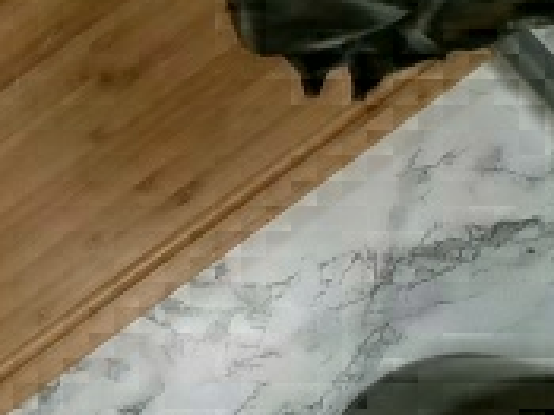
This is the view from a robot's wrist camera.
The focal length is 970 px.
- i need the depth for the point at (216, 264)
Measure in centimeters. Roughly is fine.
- I'd say 51 centimeters.
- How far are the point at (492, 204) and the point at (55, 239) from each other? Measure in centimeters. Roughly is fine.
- It's about 23 centimeters.
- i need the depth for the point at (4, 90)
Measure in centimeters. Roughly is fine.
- The point at (4, 90) sits about 49 centimeters away.
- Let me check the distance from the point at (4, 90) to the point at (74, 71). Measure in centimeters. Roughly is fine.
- Straight line: 4 centimeters.
